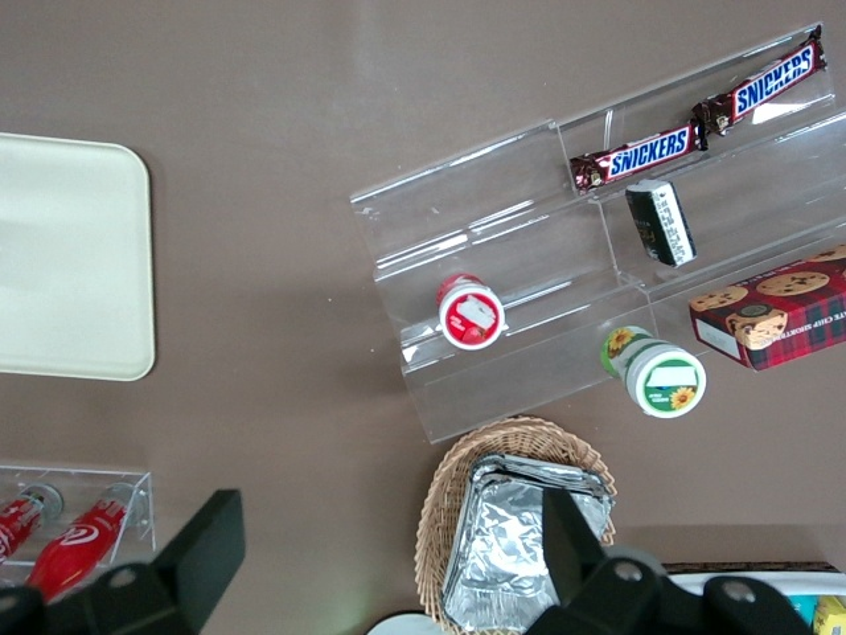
If the image were flipped only top to bottom, which side of the green-lidded cup located at x=654, y=372 would the red-lidded cup located at x=469, y=314 be on, left or right?

left

Which direction, left or right, would you tug the small dark box located at x=660, y=220 to get it farther from the middle of the image?

right

Between the claim that the red-lidded cup located at x=469, y=314 is further left than the green-lidded cup located at x=654, y=372 and the claim that the green-lidded cup located at x=654, y=372 is further left than the red-lidded cup located at x=469, y=314, which is mistaken, the first claim or the second claim?

the second claim

